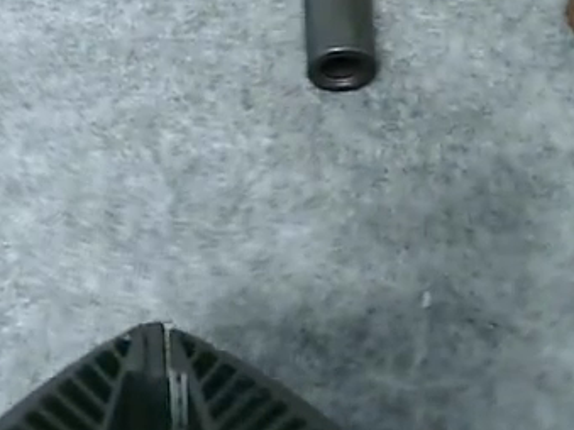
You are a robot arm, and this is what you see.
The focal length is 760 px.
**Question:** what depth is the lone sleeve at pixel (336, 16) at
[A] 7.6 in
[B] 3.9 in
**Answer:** [A]

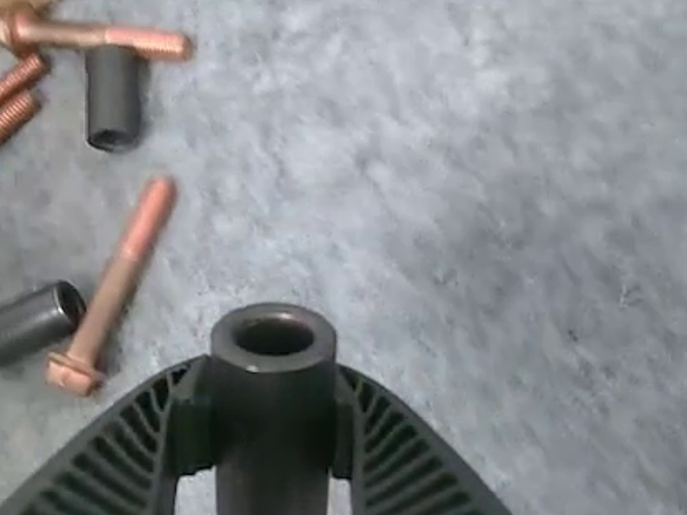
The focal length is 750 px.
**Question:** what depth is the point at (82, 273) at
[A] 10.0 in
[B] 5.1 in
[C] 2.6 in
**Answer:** [A]

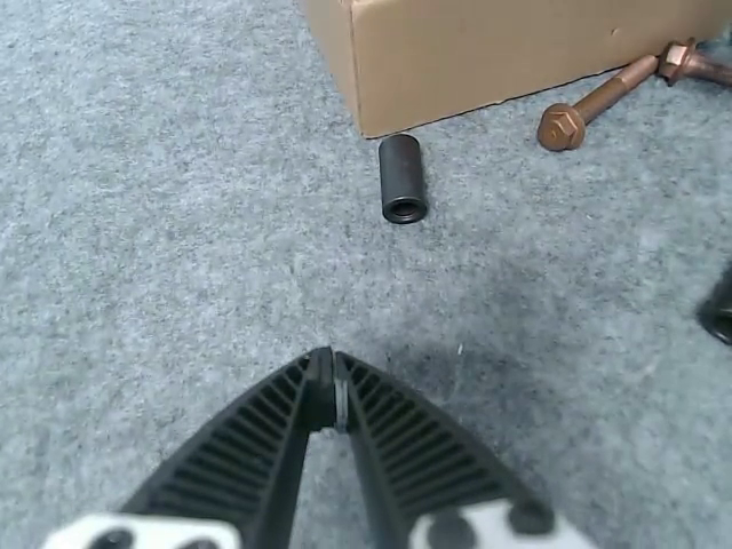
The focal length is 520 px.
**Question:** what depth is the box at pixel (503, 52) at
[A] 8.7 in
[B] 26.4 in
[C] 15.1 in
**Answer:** [A]

